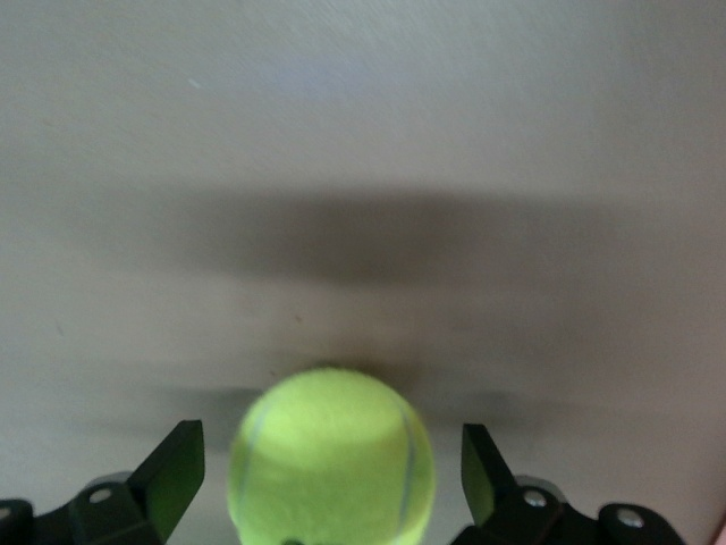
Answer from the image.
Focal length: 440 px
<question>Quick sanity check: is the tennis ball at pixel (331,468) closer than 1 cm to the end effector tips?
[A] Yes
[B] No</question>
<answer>B</answer>
